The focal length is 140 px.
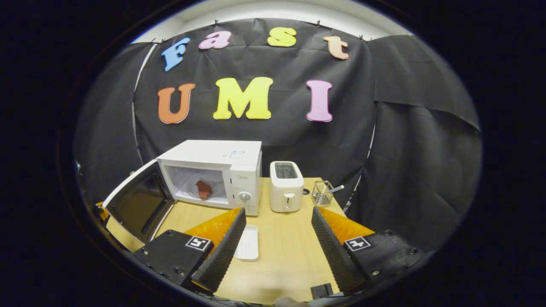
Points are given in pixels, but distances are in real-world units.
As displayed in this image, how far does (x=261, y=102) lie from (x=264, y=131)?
201mm

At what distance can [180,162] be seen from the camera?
407 mm

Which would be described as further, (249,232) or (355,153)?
(355,153)

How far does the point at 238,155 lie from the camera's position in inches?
18.80

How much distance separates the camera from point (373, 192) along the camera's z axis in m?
0.797

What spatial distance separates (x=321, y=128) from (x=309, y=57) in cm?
57.3

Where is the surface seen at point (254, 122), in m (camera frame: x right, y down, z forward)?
(-0.128, -0.237, 0.805)

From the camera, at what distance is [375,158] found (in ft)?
2.663

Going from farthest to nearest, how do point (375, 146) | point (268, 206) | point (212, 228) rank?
point (375, 146) > point (268, 206) > point (212, 228)

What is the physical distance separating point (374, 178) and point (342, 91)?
0.736m

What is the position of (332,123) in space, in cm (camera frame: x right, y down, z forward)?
(37.4, -24.5, 81.8)

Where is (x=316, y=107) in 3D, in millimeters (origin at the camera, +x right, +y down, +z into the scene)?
(259, -346, 781)

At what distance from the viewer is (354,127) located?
0.829m

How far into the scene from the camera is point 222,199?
524 mm

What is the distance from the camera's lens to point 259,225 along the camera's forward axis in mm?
460

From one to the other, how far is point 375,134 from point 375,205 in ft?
1.973

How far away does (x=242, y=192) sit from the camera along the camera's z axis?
0.429m

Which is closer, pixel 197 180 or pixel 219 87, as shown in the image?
pixel 197 180

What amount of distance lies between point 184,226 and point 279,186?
0.432 metres

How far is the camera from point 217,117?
30.45 inches

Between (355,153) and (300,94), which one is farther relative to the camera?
(355,153)

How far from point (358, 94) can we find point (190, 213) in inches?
49.71

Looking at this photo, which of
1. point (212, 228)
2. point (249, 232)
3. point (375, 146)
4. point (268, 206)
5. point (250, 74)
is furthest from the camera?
point (375, 146)
